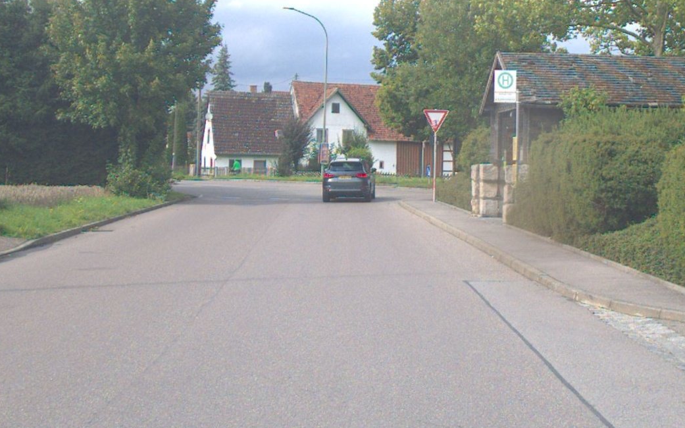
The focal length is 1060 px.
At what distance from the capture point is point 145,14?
37668 mm

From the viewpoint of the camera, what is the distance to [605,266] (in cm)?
1451

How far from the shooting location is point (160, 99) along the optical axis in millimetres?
39336

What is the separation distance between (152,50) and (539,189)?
826 inches

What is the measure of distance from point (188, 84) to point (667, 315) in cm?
3032

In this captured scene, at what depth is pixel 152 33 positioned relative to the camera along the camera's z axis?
37560 millimetres

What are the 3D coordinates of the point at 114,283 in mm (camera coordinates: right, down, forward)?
(-2919, 844, 13865)

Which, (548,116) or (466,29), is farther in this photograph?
(466,29)

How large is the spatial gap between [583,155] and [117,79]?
2442 cm

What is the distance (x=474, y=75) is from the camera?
1548 inches

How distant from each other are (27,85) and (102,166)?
13.4ft

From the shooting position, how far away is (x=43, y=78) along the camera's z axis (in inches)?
1650

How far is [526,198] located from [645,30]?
1413cm

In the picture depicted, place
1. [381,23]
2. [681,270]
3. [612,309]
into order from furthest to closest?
[381,23] → [681,270] → [612,309]

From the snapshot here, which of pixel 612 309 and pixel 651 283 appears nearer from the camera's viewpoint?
pixel 612 309

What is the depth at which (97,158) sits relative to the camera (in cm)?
4219

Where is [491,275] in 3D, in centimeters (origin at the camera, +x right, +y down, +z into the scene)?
(204, 81, 1452)

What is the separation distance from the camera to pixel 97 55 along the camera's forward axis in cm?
3724

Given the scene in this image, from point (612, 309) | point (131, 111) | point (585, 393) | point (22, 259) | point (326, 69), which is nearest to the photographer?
point (585, 393)

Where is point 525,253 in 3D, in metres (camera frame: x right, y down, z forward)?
(2.84, 0.60, 16.41)

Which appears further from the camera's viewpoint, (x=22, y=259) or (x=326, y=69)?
(x=326, y=69)

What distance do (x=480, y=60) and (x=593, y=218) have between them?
19.7m

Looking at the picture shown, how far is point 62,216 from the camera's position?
2423cm
